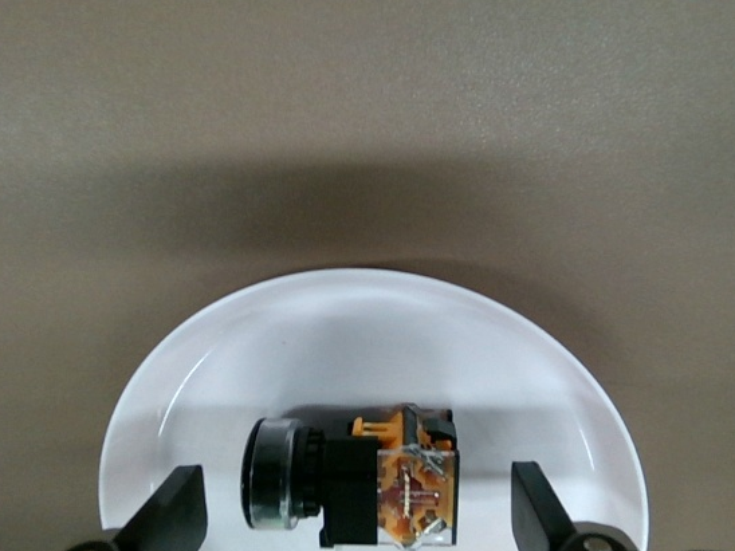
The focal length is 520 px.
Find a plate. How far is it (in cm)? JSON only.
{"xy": [342, 335], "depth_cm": 17.4}
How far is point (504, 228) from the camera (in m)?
0.166
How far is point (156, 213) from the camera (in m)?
0.173
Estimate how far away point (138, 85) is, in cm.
16.3
